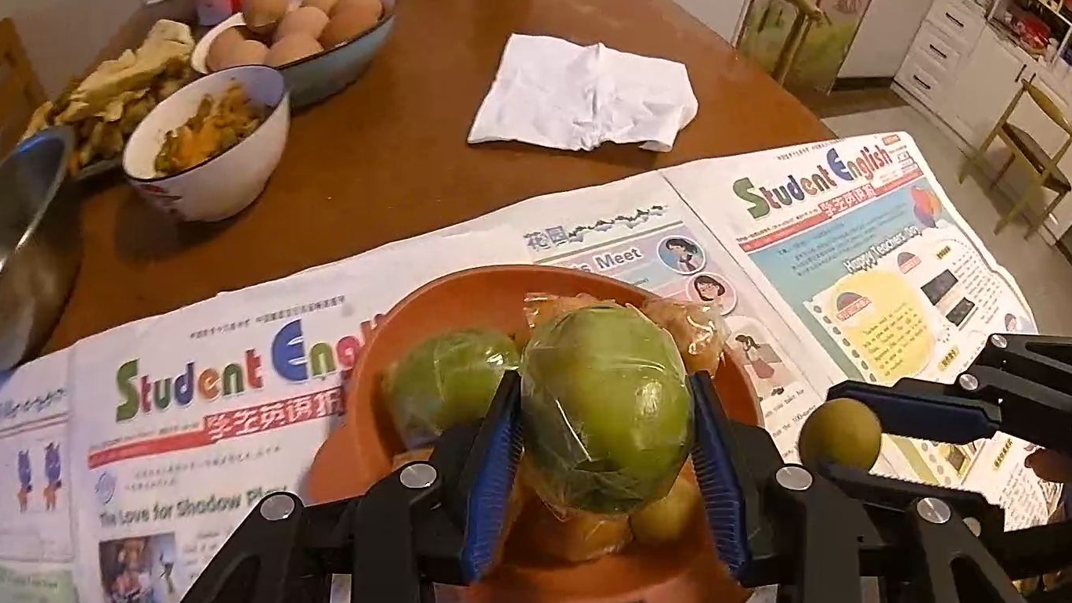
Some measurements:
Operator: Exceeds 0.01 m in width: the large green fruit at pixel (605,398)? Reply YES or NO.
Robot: YES
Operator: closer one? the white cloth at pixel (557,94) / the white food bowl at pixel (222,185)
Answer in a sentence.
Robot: That would be the white food bowl.
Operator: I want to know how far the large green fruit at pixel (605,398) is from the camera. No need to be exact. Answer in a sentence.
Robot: That's 0.09 m.
